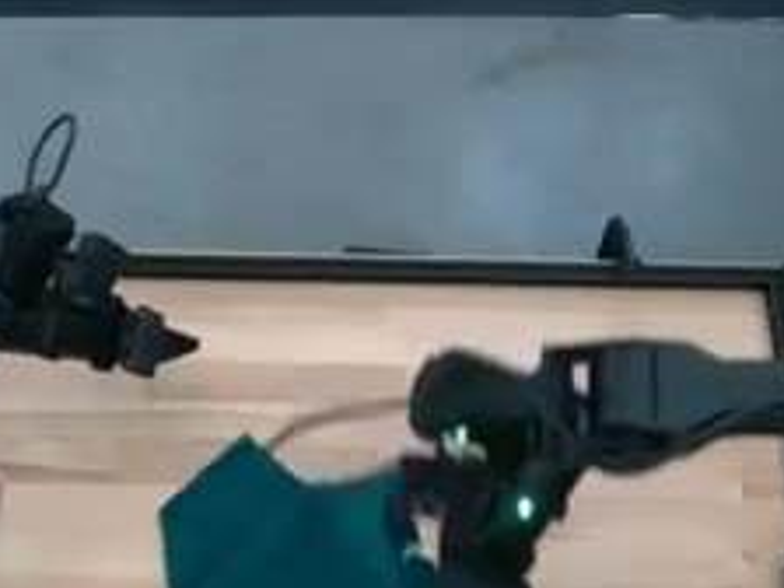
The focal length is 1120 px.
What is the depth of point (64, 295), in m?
0.951
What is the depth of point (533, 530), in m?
0.768
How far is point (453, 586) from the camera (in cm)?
71.7
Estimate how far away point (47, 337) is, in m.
0.947
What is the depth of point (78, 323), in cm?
95.9
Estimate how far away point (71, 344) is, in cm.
96.2
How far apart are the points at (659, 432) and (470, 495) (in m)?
0.142
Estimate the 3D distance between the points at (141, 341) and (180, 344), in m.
0.100
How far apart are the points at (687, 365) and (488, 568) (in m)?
0.181
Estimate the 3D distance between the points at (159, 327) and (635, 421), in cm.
42.7
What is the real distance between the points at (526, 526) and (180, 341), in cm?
40.7
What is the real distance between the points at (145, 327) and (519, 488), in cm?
35.4
